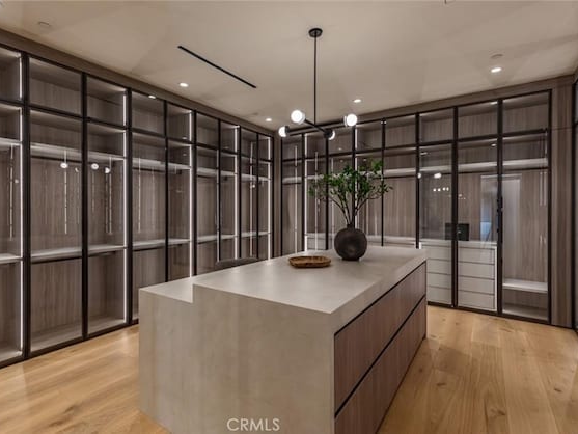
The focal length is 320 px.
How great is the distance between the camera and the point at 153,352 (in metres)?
1.99

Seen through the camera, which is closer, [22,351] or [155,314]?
[155,314]

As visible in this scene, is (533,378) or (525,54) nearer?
(533,378)

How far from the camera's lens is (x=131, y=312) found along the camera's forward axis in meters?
3.73

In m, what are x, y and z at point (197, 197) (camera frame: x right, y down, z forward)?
(-1.32, -0.28, 4.59)

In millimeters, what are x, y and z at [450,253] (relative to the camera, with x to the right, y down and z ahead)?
(2258, 517, 4655)

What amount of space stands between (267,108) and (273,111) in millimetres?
183

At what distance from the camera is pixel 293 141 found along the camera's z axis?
6105mm

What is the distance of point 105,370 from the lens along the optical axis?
268 centimetres

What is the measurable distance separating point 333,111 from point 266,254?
2797 millimetres

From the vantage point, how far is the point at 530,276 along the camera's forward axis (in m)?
4.26

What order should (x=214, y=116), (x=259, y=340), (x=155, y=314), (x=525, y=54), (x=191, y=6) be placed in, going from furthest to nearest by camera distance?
1. (x=214, y=116)
2. (x=525, y=54)
3. (x=191, y=6)
4. (x=155, y=314)
5. (x=259, y=340)

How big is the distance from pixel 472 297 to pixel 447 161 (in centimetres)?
190

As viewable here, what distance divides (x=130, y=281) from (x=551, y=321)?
4.98 m

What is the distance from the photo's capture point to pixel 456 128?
15.0 feet

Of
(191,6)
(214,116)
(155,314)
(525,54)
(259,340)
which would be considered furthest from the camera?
(214,116)

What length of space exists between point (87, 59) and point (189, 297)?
113 inches

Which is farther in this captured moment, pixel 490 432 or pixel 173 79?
pixel 173 79

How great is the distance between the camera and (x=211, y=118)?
4851mm

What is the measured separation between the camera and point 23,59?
9.10 feet

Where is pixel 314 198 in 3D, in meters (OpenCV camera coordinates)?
(0.45, -0.32, 5.76)

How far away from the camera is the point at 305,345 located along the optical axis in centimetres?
133

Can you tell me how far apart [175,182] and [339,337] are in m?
3.51
